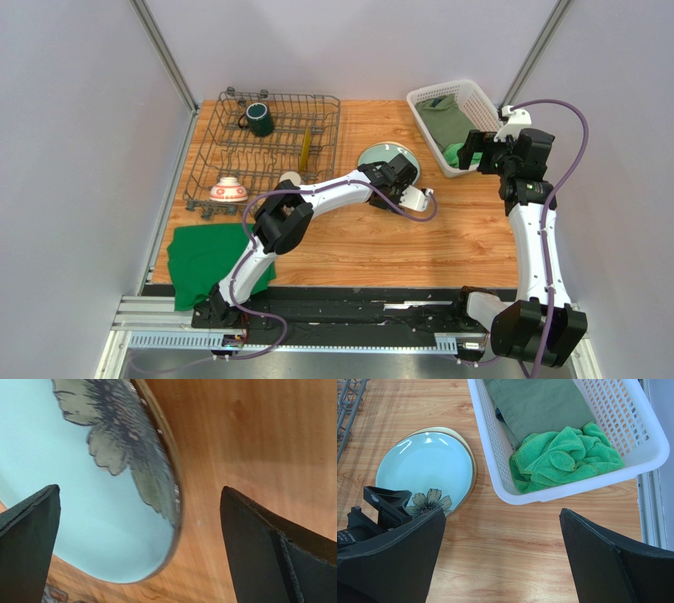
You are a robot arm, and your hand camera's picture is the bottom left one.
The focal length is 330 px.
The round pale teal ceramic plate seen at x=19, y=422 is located 100 millimetres from the end effector's fingertips.
